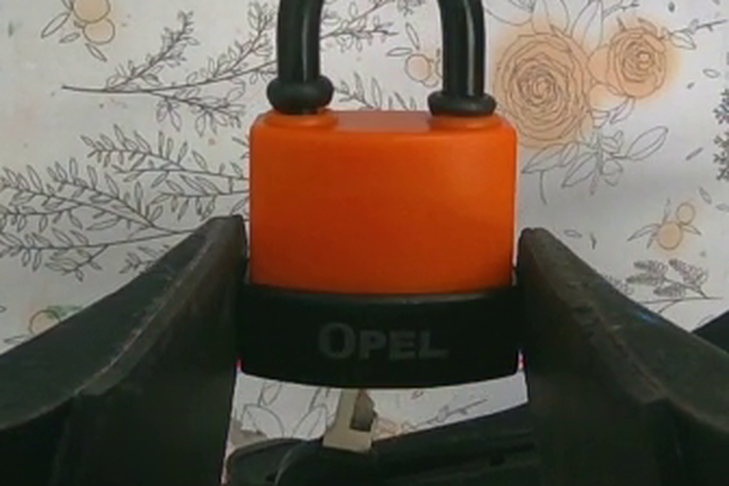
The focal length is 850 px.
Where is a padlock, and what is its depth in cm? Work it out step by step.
Pixel: (385, 211)
Edge pixels: (250, 152), (517, 152)
Size in the image = 517 - 250 = 267 px
Actual size ≈ 4.1 cm
Depth = focal length × actual size / size in the image = 850 × 4.1 / 267 = 13.1 cm
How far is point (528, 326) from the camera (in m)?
0.134
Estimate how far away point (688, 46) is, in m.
0.324
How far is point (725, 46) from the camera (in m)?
0.331
